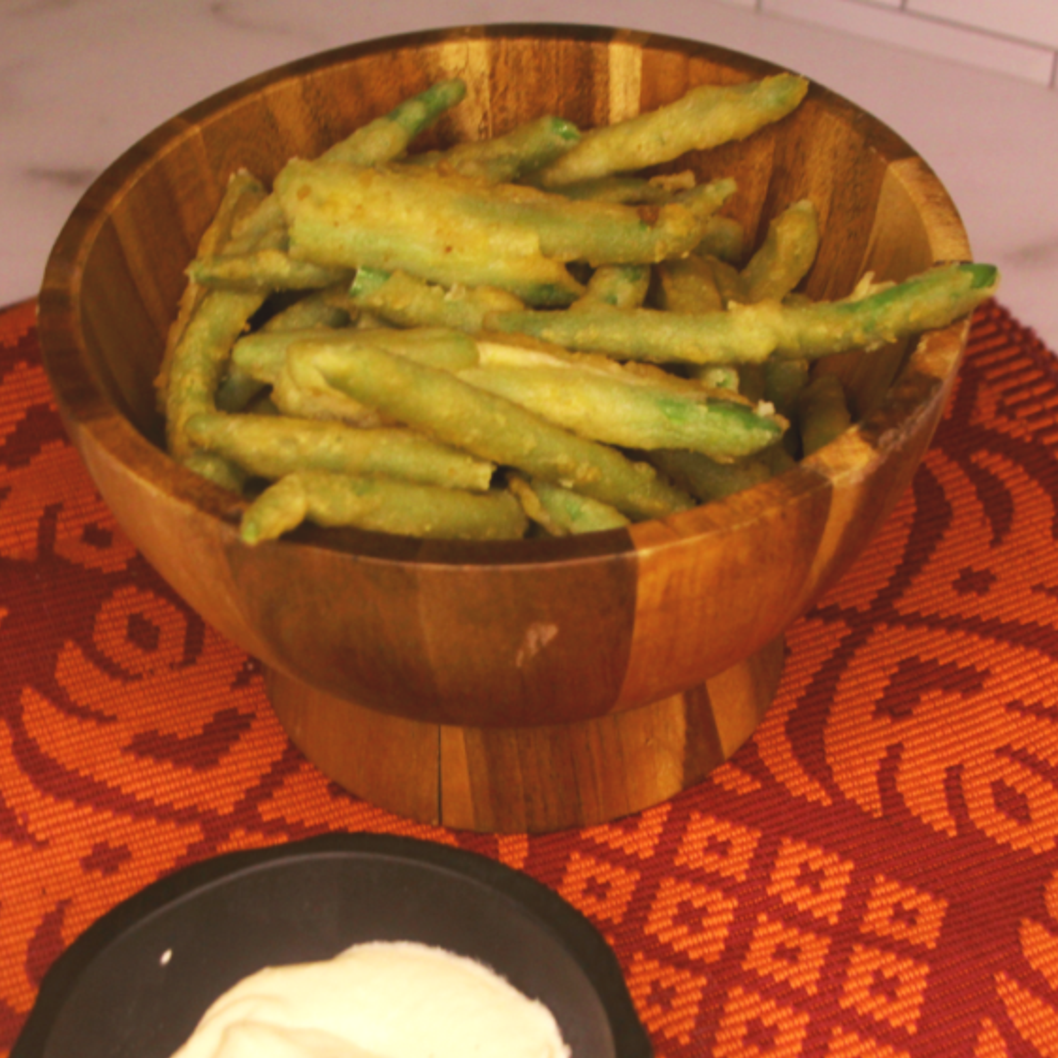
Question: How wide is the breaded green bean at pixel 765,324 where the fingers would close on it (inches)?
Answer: Maybe 0.4 in.

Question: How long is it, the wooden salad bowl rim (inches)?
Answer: Estimated 6.3 in.

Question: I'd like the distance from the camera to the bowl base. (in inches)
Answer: That's 18.1 in.

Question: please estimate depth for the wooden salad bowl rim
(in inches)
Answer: Maybe 15.2 in.

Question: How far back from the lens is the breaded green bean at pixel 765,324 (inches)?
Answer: Approximately 17.0 in.

